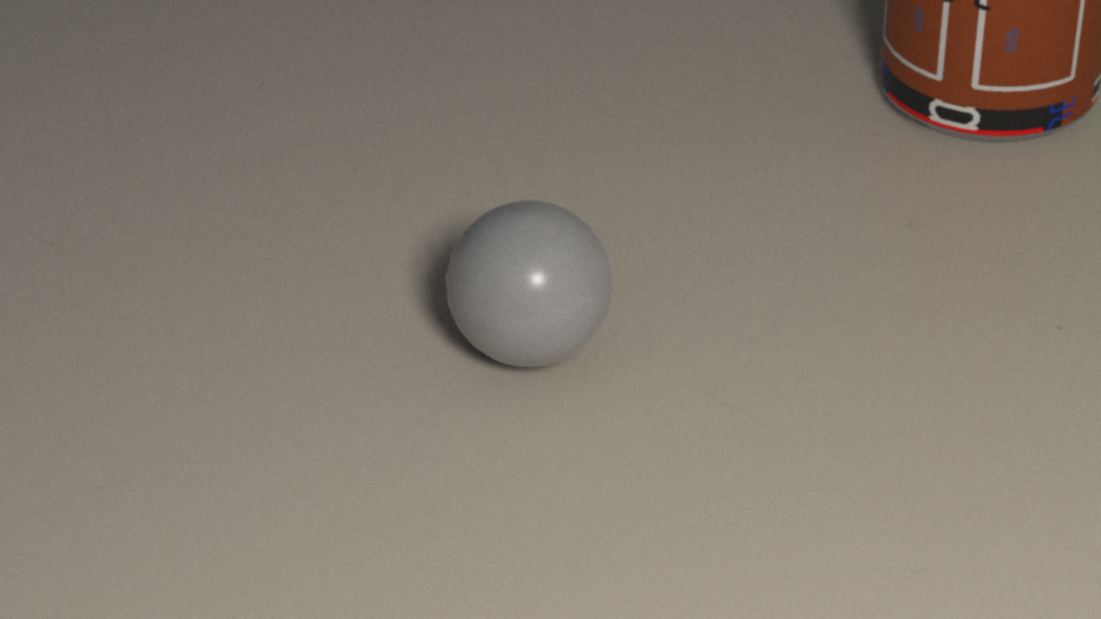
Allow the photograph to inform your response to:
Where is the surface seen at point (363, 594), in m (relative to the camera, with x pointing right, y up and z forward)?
(-0.043, -0.066, 0.519)

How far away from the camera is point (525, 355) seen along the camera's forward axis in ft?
1.863

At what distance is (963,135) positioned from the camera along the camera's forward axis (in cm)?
66.4

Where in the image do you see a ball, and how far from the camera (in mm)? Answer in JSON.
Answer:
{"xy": [529, 284], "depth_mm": 558}

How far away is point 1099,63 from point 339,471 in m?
0.267

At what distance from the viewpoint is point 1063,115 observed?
26.09 inches

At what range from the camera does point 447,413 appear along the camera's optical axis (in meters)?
0.571

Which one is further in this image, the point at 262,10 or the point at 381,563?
the point at 262,10

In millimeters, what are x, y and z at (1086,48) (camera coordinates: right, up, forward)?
(156, 76, 654)

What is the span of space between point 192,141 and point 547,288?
6.60 inches

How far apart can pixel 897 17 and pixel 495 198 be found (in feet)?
0.428

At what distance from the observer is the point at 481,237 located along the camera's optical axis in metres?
0.566

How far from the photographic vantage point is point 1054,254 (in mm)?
621

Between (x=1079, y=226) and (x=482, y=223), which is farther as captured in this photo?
(x=1079, y=226)

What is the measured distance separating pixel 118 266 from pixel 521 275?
13.3cm

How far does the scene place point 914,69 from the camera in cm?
66.3

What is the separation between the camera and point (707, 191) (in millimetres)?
650

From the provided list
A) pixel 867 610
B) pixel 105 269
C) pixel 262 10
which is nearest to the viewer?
pixel 867 610
